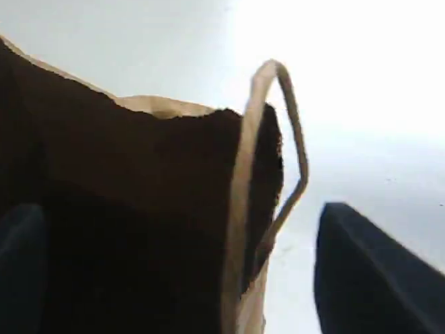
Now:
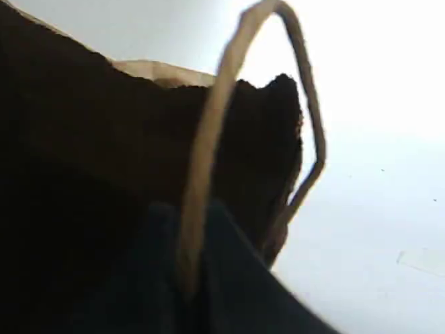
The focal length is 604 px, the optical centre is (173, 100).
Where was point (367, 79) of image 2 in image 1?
[371, 94]
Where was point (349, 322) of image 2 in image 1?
hidden
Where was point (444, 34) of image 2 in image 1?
out of view
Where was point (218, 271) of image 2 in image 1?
on the gripper
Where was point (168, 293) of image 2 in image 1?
on the gripper
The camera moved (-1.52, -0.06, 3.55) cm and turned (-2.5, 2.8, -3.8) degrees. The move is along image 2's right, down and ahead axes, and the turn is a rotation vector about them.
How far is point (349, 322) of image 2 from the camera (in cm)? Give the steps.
In image 1: hidden, so can't triangulate
Estimated depth ≈ 42.4 cm
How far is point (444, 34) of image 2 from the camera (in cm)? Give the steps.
In image 1: out of view, so can't triangulate
Estimated depth ≈ 61.3 cm
